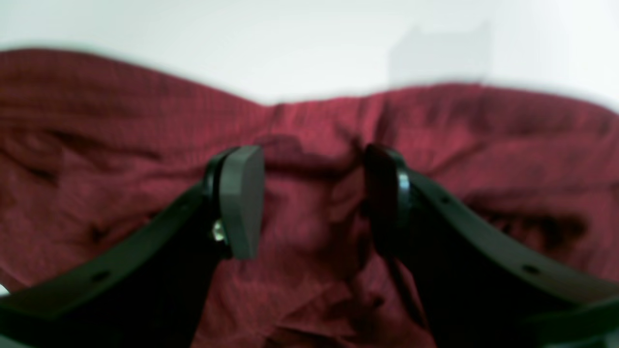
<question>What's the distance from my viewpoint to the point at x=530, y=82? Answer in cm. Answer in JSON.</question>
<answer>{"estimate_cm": 12}</answer>
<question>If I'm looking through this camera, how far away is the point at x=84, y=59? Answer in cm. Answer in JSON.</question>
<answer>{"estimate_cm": 16}</answer>
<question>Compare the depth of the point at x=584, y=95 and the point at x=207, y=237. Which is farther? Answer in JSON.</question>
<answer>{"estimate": "point at x=584, y=95"}</answer>
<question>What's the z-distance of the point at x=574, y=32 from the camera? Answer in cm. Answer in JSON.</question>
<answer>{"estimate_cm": 12}</answer>
